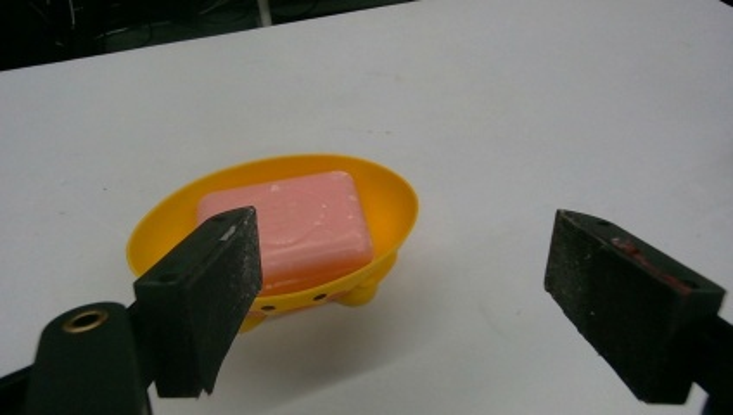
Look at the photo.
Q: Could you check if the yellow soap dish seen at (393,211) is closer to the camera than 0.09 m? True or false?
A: false
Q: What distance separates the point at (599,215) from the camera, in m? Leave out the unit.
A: 0.24
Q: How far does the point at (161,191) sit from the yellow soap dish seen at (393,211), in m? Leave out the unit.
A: 0.16
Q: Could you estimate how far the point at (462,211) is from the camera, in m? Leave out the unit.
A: 0.24
